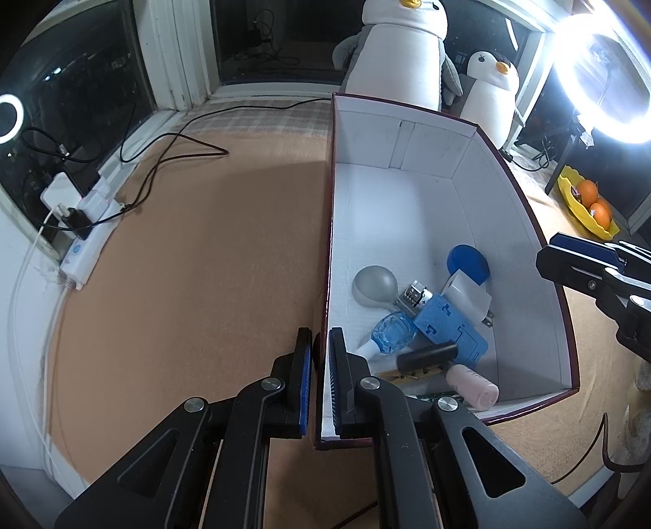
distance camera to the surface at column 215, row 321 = 20.6 cm
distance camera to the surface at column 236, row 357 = 19.2 cm
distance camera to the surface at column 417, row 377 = 18.3 cm
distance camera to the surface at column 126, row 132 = 31.1 cm
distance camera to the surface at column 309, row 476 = 14.8 cm
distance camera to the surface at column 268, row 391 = 7.4 cm
